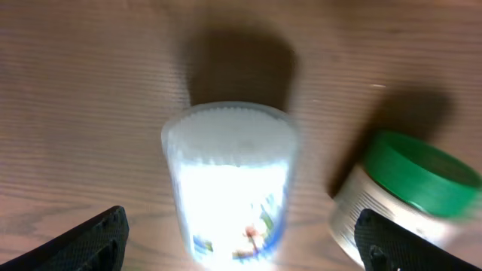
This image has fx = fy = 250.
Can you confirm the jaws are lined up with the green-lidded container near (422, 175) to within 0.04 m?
no
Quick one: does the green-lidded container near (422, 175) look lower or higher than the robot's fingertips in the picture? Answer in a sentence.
In the picture, the green-lidded container near (422, 175) appears higher than the robot's fingertips.
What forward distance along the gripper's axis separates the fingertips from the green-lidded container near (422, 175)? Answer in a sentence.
The approach-axis offset between the TCP and the green-lidded container near (422, 175) is 4.0 cm.
